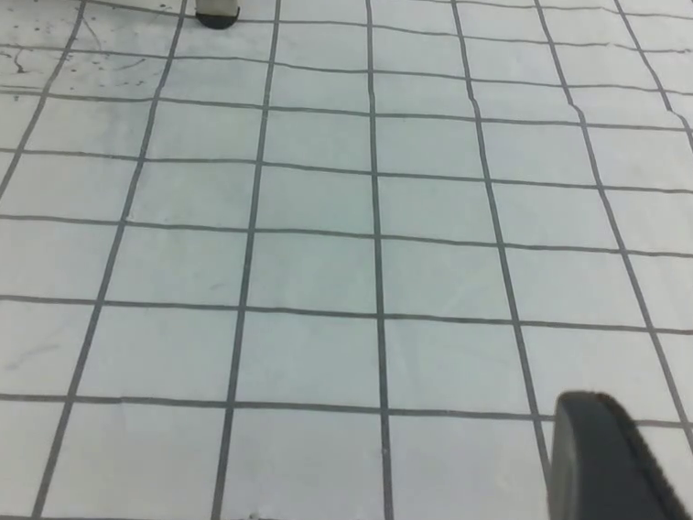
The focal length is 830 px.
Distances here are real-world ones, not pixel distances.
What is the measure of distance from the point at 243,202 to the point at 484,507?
153 millimetres

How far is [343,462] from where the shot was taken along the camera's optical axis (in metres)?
0.250

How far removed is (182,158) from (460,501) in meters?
0.185

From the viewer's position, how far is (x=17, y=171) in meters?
0.335

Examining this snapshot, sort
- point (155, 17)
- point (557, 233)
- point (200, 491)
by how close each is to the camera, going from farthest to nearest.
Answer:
point (155, 17)
point (557, 233)
point (200, 491)

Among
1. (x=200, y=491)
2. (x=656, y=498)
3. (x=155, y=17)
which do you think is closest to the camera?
(x=656, y=498)

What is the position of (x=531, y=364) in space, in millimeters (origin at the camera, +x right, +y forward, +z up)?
(63, 281, -36)

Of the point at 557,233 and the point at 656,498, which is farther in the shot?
the point at 557,233

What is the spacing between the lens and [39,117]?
14.19 inches

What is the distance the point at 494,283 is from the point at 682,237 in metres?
0.085

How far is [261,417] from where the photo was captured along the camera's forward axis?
259 mm

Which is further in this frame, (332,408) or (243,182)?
(243,182)

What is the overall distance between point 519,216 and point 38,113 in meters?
0.210

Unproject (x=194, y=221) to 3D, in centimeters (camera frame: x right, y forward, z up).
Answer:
(-5.9, 32.1, 1.5)

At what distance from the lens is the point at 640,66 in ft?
1.391

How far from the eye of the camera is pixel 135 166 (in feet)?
1.122

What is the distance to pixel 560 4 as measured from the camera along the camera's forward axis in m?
0.466

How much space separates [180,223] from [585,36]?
0.250m

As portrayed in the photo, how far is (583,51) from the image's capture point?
431mm

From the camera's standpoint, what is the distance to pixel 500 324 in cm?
29.4

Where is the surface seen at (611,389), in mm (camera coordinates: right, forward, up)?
(88, 276, -43)

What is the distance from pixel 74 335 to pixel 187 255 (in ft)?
0.167

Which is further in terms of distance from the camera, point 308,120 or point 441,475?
point 308,120
